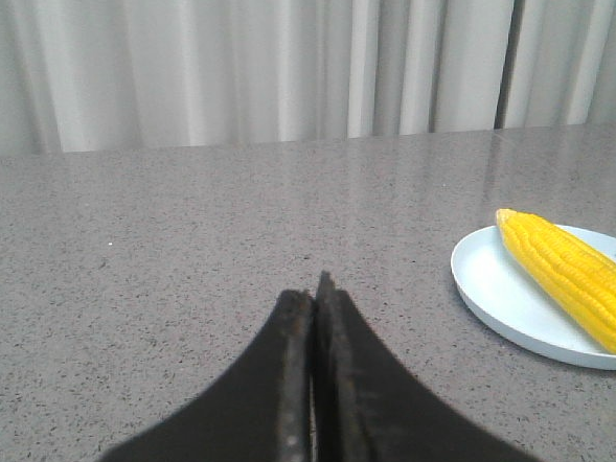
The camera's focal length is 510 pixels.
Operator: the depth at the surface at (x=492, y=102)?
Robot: Roughly 80.2 centimetres from the viewpoint.
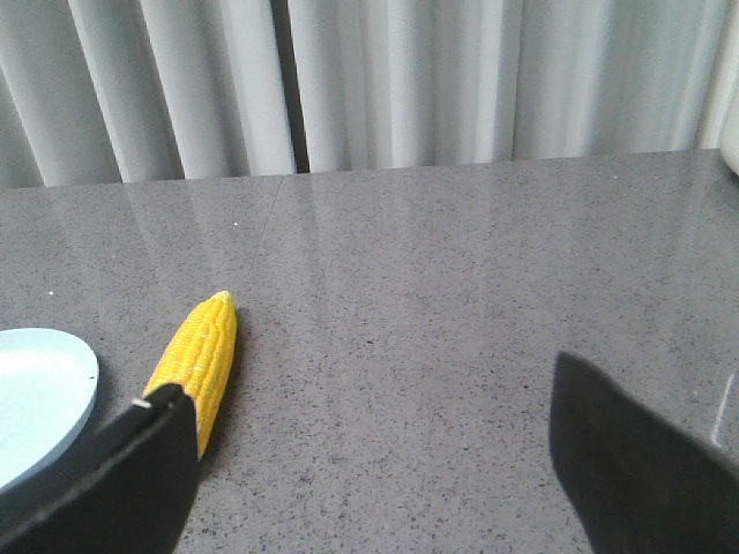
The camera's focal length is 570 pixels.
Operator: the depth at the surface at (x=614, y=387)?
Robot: Roughly 10.4 centimetres from the viewpoint.
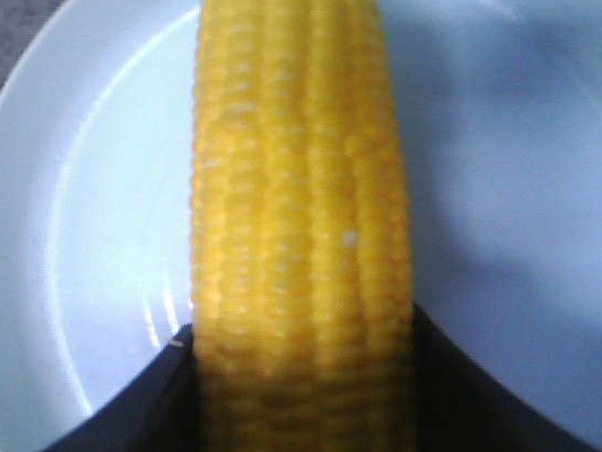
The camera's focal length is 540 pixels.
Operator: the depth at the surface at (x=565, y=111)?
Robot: Roughly 12.9 centimetres from the viewpoint.
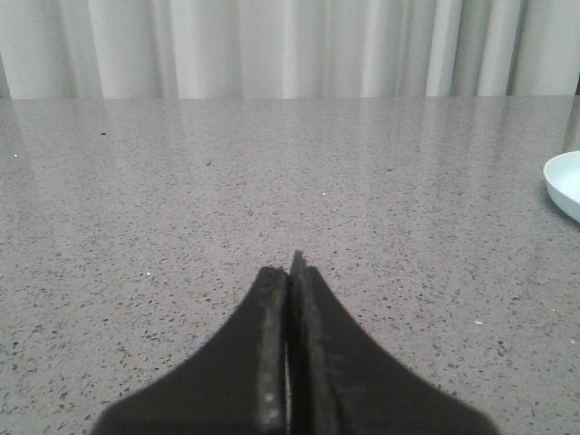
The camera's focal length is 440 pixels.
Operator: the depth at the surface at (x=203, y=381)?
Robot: Roughly 6.6 centimetres from the viewpoint.
